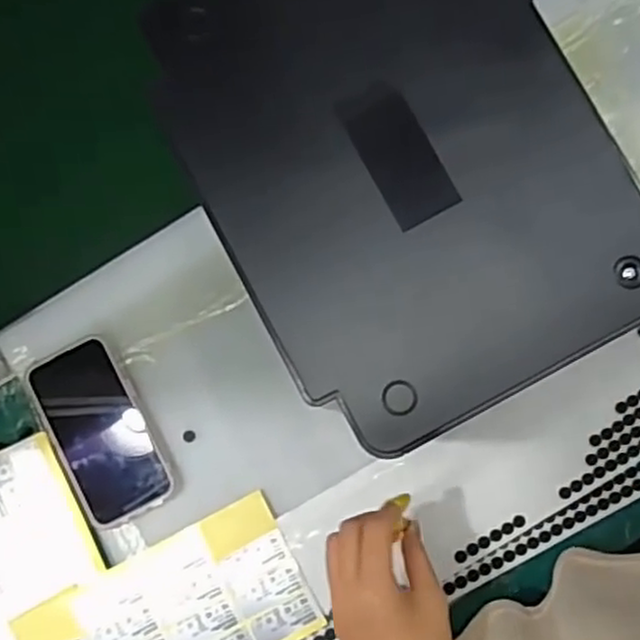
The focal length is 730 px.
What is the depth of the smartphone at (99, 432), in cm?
59.8
